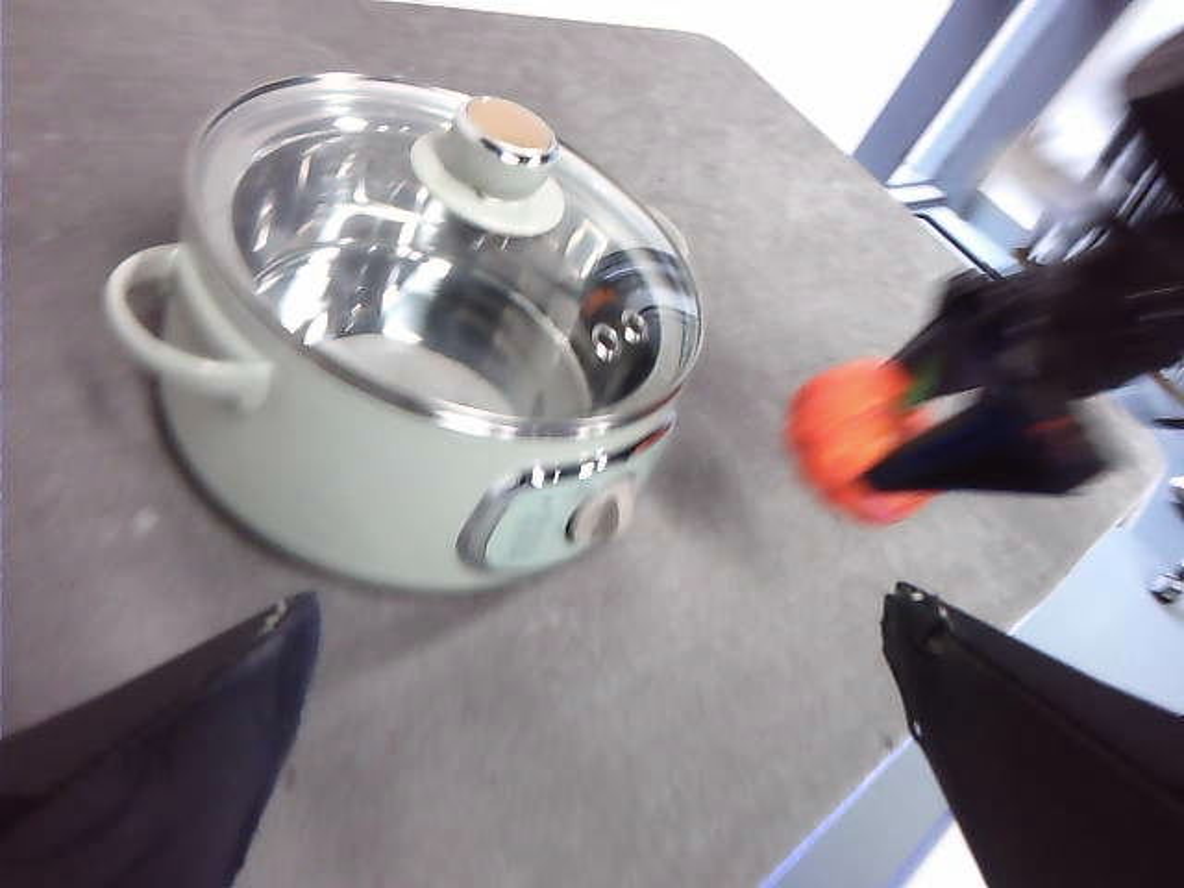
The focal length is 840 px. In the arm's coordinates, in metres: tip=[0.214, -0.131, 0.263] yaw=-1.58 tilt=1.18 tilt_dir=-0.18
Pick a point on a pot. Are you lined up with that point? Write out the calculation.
Pot: pixel (398, 389)
Spot straight below the gripper: below the image
Error right in the image ≈ -0.036 m
Error up in the image ≈ 0.160 m
Image right, in the arm's axes = (cos(yaw), sin(yaw)) = (cos(-1.58), sin(-1.58)) = (-0.009, -1.000)
Image up, in the arm's axes = (-sin(yaw), cos(yaw)) = (1.000, -0.009)
Move = error right × image right + error up × image up = -0.036 × (-0.009, -1.000) + 0.160 × (1.000, -0.009) = (0.160, 0.035) m
New position = tip + move = (0.214, -0.131) + (0.160, 0.035) = (0.374, -0.096) m
Length of the move = √(0.160² + 0.035²) = 0.164 m
Lined up (within 0.02 m)? 0.164 ≥ 0.02, so no
